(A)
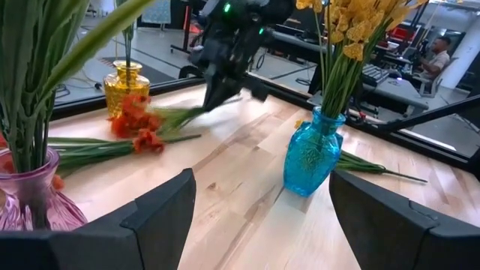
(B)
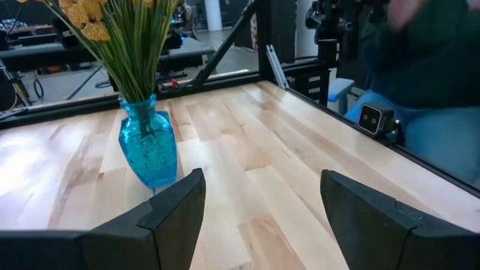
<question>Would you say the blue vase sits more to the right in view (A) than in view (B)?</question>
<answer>Yes.</answer>
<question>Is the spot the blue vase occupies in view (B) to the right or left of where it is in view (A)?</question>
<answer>Left.</answer>
